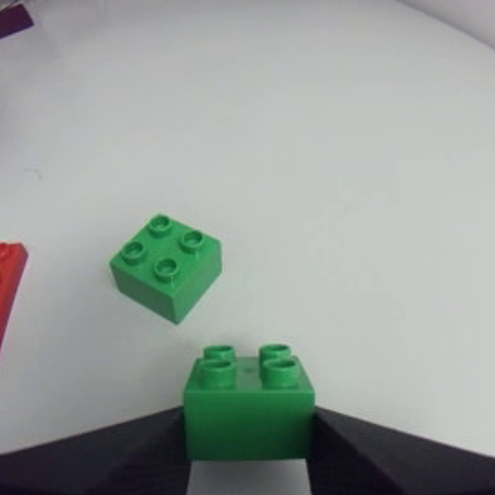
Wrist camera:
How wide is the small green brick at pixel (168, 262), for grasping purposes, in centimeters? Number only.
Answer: 3.4
